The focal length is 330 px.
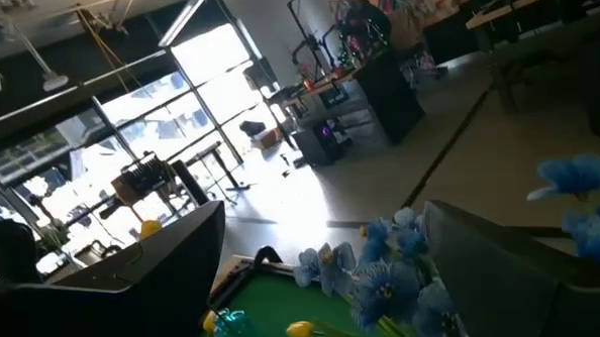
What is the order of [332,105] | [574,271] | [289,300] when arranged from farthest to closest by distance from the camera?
[332,105]
[289,300]
[574,271]

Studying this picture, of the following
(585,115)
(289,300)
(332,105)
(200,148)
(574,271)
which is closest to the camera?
(574,271)

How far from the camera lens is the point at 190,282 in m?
0.077

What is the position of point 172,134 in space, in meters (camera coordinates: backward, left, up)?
(-4.515, 1.768, 0.470)

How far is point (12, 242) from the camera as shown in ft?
1.802

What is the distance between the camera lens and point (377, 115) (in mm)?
3234

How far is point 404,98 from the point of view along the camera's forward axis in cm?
345.3

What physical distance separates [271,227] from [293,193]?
602 millimetres

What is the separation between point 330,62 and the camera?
378.0 centimetres

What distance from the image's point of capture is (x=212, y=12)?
4793 mm

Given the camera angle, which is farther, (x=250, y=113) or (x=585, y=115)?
(x=250, y=113)

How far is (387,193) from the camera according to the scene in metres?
2.598

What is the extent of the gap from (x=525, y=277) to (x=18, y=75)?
526.2 centimetres

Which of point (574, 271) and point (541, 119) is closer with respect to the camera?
point (574, 271)

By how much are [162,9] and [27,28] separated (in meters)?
1.741

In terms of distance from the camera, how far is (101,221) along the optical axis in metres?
3.883

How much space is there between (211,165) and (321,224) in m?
2.432

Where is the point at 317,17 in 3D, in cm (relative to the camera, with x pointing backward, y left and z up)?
(-405.7, -22.3, 190.0)

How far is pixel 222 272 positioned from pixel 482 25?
2.568 metres

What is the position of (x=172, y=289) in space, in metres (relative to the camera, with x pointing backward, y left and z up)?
(-0.068, 0.027, -0.025)

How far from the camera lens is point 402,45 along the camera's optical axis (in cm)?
394.1

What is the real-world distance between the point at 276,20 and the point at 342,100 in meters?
1.630

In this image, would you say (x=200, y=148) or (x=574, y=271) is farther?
(x=200, y=148)
